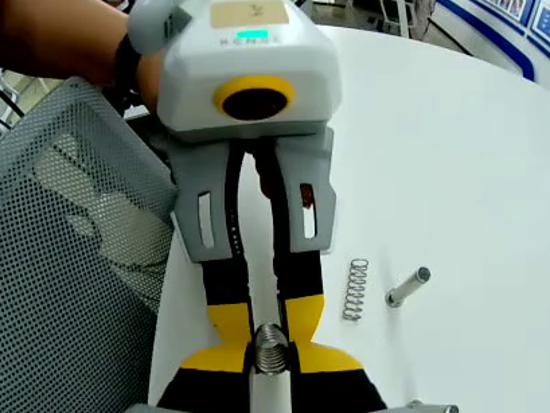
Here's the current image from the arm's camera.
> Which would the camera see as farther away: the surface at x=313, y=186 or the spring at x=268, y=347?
The surface at x=313, y=186
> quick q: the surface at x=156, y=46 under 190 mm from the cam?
Yes
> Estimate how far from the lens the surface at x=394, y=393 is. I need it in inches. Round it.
7 in
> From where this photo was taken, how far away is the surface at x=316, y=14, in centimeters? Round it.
262 cm
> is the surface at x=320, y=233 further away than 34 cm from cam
No
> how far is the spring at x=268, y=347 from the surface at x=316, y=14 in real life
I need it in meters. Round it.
3.36 m
